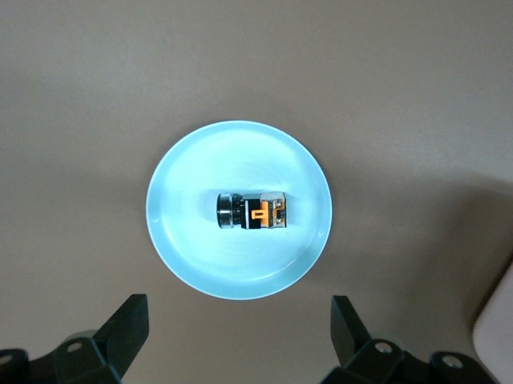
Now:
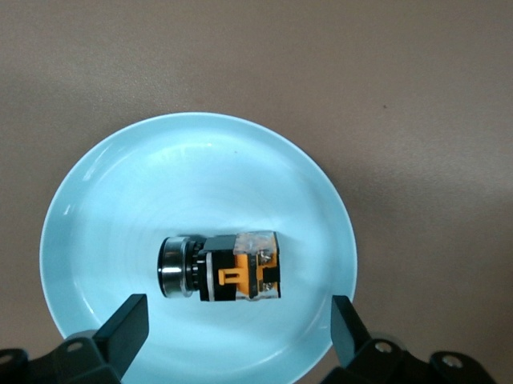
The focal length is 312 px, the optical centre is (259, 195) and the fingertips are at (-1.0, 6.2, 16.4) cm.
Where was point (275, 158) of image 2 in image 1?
[284, 148]
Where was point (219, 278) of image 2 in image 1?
[252, 215]
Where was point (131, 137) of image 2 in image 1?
[199, 135]
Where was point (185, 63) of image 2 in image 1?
[231, 90]
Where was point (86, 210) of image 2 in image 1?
[171, 177]
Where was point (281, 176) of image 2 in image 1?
[288, 158]
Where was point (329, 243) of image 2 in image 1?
[315, 200]
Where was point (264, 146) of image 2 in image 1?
[278, 141]
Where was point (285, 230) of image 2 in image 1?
[289, 191]
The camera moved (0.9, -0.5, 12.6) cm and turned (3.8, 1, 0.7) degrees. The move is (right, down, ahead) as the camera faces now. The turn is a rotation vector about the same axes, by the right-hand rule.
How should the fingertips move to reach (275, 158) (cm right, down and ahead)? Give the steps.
Match in image 1: (284, 148)
Lens distortion: small, but the shift is too small to rely on once the turn is undone
Depth: about 18.2 cm
Right of the camera = (x - centre x) * depth / focal length = (275 - 259) * 18.2 / 312 = 0.9 cm
Down from the camera = (y - centre y) * depth / focal length = (158 - 195) * 18.2 / 312 = -2.2 cm
Offset = (right, down, depth) - fingertips = (0.9, -2.2, 18.2) - (-1.0, 6.2, 16.4) = (1.9, -8.4, 1.8) cm
Between the fingers? no
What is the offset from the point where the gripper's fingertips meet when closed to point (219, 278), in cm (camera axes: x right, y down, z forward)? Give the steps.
Match in image 1: (252, 215)
Lens distortion: small
Corrected for the turn = (252, 215) rotated by (-3.8, -1, -0.7) degrees = (247, 236)
Disparity in y = 236 - 278 = -42 px
Pixels from centre = 236 - 195 = 41 px
Depth = (focal length * move down - pixels from centre * move ahead) / disparity = (312 * (-0.5) - 41 * 12.6) / (-42) = (-156 - 516.6) / (-42) = -672.6 / (-42) = 16.0 cm
Right of the camera = (x - centre x) * depth / focal length = (219 - 259) * 16.0 / 312 = -2.1 cm
Down from the camera = (y - centre y) * depth / focal length = (278 - 195) * 16.0 / 312 = 4.3 cm
Offset = (right, down, depth) - fingertips = (-2.1, 4.3, 16.0) - (-1.0, 6.2, 16.4) = (-1.1, -1.9, -0.4) cm
Between the fingers? no
